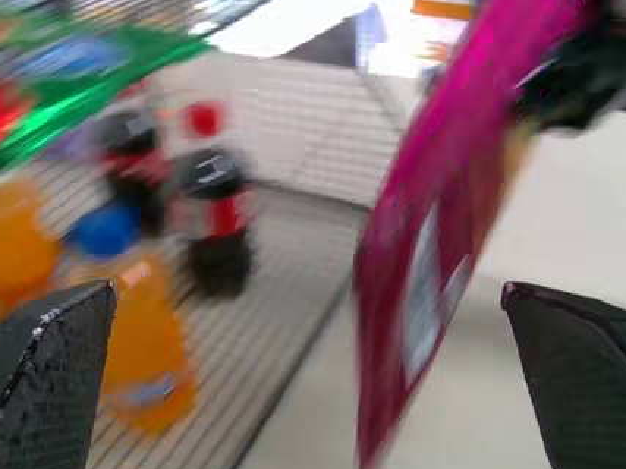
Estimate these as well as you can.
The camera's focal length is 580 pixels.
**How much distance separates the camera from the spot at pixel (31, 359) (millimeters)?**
The depth is 65 mm.

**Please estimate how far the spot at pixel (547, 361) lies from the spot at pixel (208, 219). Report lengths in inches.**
Looks like 13.2 in.

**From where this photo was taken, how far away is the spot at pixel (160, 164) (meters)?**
Approximately 0.465 m.

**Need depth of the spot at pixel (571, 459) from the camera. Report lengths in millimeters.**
Somewhere near 84 mm.

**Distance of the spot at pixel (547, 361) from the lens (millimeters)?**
The depth is 92 mm.

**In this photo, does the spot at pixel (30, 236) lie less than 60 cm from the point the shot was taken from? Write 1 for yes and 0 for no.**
1

